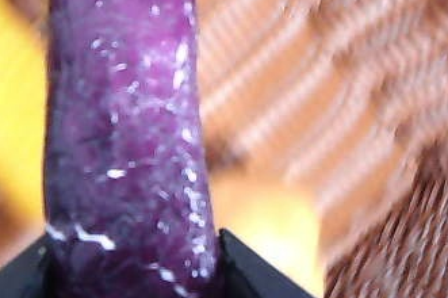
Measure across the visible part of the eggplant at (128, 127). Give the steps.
Physical span ≈ 2.7 cm
Edges: (46, 135), (199, 121)
Apparent span = sqrt((199 - 46)^2 + (135 - 121)^2) = 154 px
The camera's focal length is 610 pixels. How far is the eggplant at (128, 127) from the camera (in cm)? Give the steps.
Distance = focal length * physical span / apparent span = 610 * 2.7 / 154 = 10.7 cm
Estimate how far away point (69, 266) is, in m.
0.102
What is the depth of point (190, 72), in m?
0.110
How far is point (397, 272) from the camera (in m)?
0.288
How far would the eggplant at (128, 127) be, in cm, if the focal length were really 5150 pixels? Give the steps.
Distance = focal length * physical span / apparent span = 5150 * 2.7 / 154 = 90.3 cm
